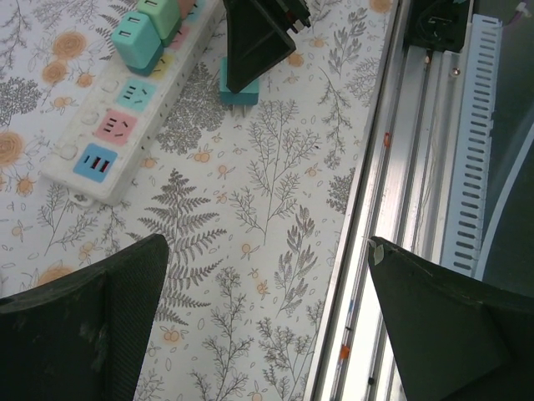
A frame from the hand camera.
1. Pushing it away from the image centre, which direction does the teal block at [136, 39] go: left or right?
left
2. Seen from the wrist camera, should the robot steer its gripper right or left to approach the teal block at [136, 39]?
left
